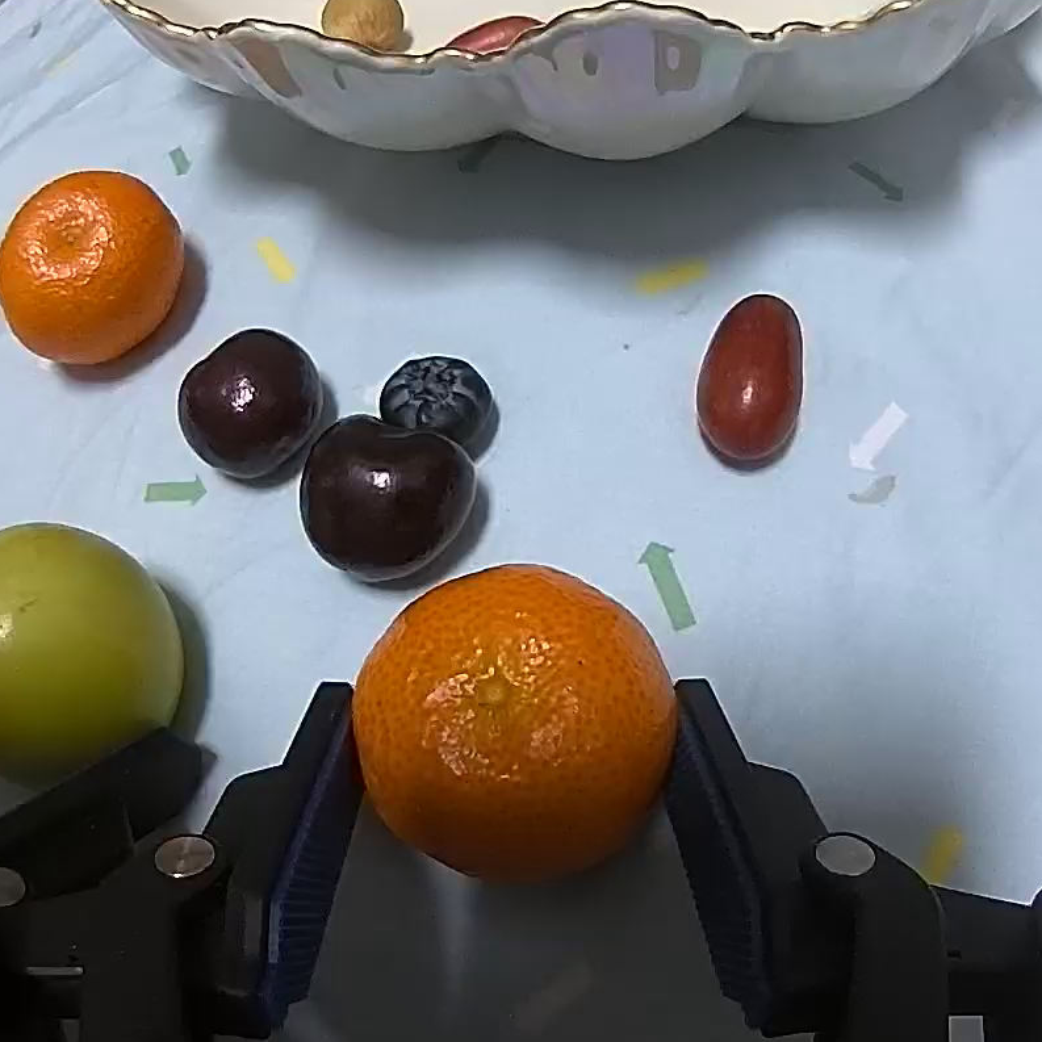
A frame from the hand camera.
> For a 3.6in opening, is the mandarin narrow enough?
yes
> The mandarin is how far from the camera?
3.9in
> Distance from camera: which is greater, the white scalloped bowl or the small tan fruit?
the small tan fruit
